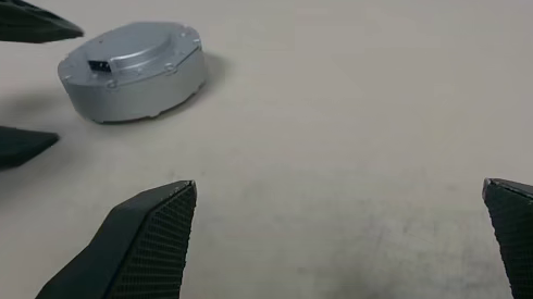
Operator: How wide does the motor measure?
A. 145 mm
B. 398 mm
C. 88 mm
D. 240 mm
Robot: C
